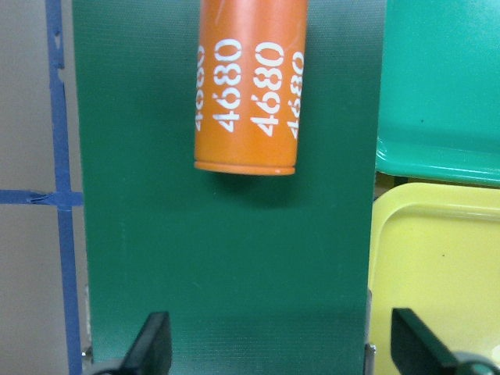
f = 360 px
the orange cylinder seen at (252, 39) left/right from fingers:
1.1 centimeters to the left
